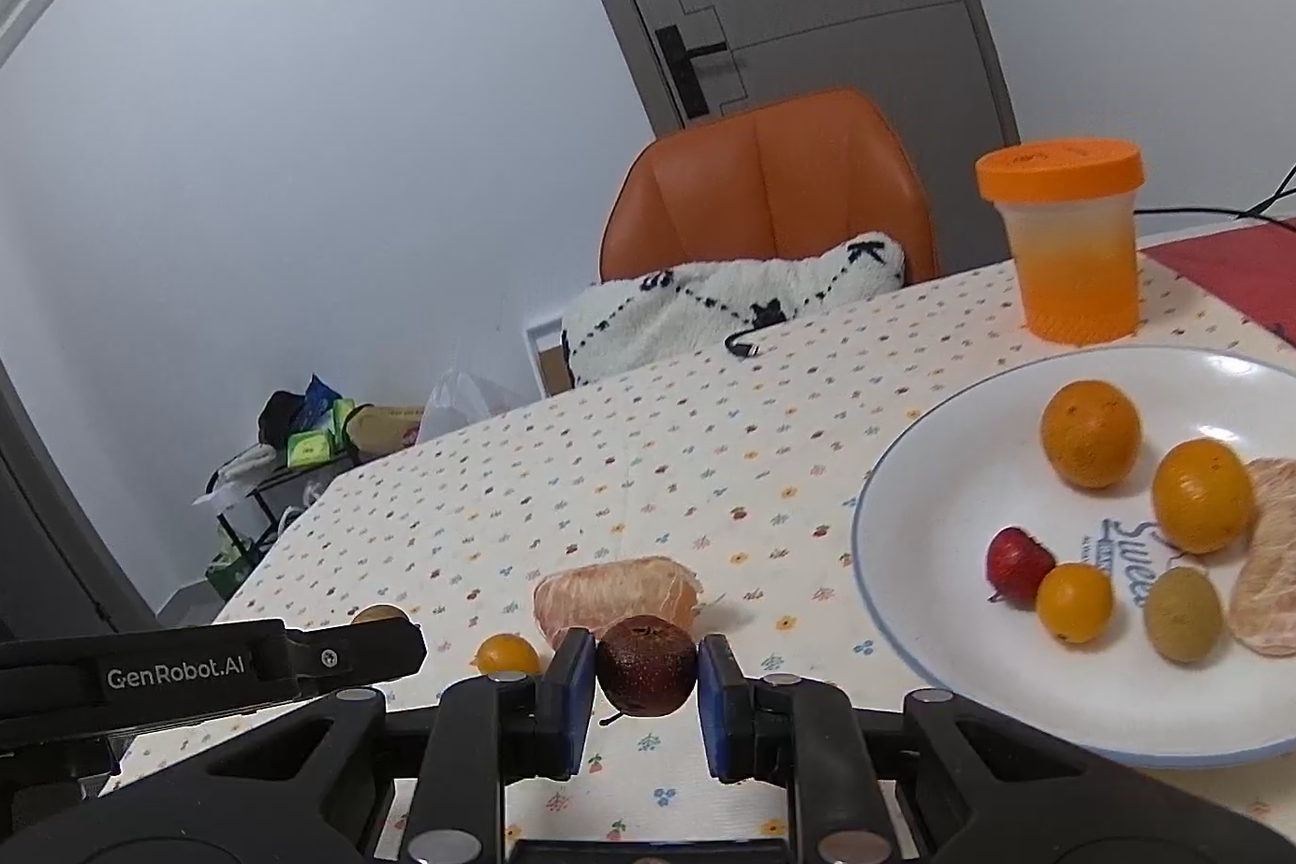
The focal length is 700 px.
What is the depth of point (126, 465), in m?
2.077
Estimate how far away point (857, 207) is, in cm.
80.6
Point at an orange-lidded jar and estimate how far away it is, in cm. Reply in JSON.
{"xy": [1065, 197], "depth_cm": 29.2}
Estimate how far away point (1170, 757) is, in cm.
11.2
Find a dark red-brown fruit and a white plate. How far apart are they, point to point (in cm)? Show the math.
Dark red-brown fruit: pixel (643, 657), depth ~ 12.7 cm
White plate: pixel (966, 472), depth ~ 25.1 cm
Difference in the image plane ~ 12.8 cm
Depth difference = 25.1 - 12.7 = 12.4 cm
Distance = sqrt(difference in the image plane**2 + depth difference**2) = sqrt(12.8**2 + 12.4**2) = 17.8 cm
